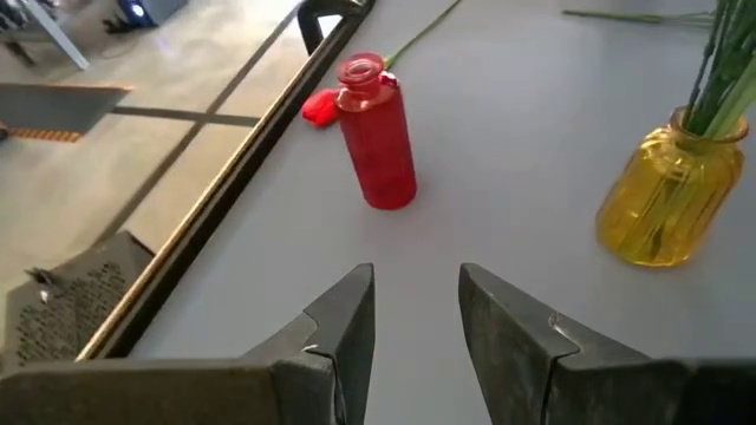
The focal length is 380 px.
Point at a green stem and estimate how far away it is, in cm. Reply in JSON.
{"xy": [395, 57], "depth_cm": 50.3}
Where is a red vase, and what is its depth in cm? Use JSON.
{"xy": [369, 96], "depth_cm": 27.2}
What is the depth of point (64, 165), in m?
2.02
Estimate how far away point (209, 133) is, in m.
1.94
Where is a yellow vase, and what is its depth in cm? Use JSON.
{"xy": [680, 175], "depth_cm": 22.5}
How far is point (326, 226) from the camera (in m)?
0.36
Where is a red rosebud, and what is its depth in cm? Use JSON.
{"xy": [319, 108], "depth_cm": 43.6}
